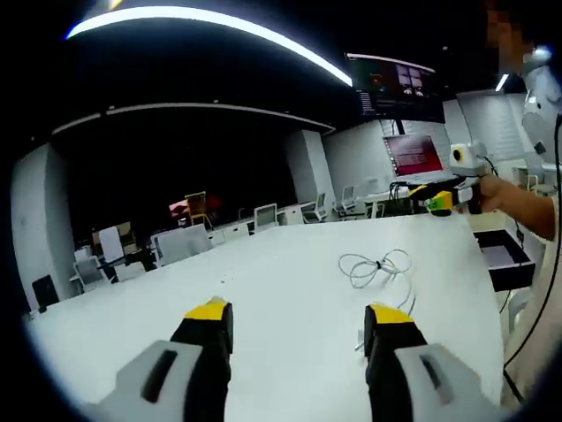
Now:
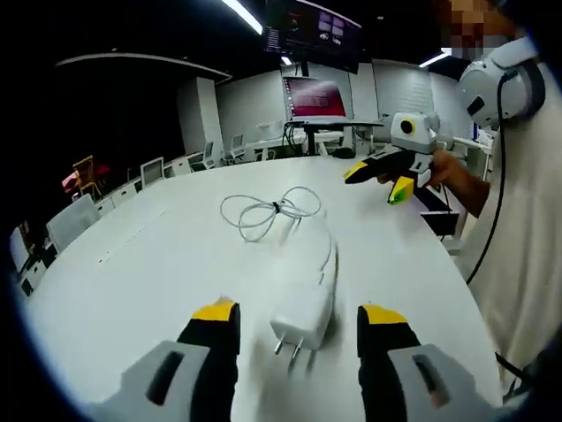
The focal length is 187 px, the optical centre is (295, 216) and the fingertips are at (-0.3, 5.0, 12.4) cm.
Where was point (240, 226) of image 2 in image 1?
[351, 276]
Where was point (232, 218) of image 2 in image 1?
[346, 270]
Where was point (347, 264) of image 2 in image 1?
[421, 307]
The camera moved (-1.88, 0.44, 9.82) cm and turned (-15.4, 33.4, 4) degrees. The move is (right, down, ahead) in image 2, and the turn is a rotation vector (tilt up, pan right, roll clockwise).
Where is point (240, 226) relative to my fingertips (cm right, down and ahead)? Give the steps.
Same point in image 1: (351, 276)
Lens distortion: small
Corrected for the turn = (351, 276) rotated by (15.4, -33.4, -4) degrees = (240, 222)
Disparity in y = 222 - 226 = -4 px, too small to triangulate
Depth by eye ~ 27.7 cm
Right of the camera ~ -8.3 cm
Down from the camera ~ 1.6 cm
From the fingertips = (right, down, depth) - fingertips = (-8.3, 1.6, 27.7) - (-0.3, 5.0, 12.4) = (-8.0, -3.4, 15.3) cm
Would closing now pinch that exact spot? no
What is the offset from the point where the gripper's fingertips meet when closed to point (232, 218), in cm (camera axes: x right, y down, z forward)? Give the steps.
Same point in image 1: (346, 270)
Lens distortion: small
Corrected for the turn = (346, 270) rotated by (15.4, -33.4, -4) degrees = (235, 218)
Disparity in x = 235 - 232 = 3 px, too small to triangulate
Depth by eye ~ 32.5 cm
Right of the camera ~ -11.3 cm
Down from the camera ~ 0.3 cm
From the fingertips = (right, down, depth) - fingertips = (-11.3, 0.3, 32.5) - (-0.3, 5.0, 12.4) = (-11.0, -4.7, 20.1) cm
Would closing now pinch that exact spot? no
